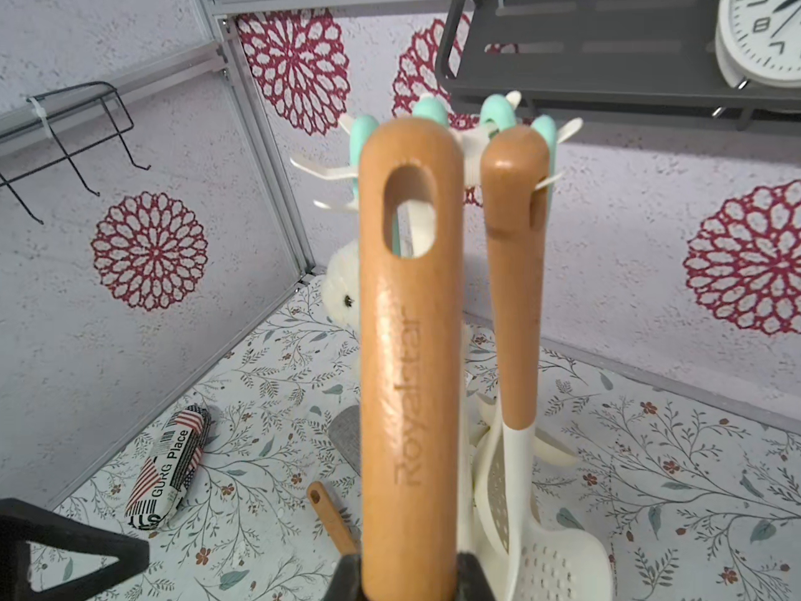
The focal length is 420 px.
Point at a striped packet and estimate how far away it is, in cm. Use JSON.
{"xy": [170, 467], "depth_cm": 52.7}
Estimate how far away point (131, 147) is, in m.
0.580
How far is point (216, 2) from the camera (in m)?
0.585
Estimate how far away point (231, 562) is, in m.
0.475
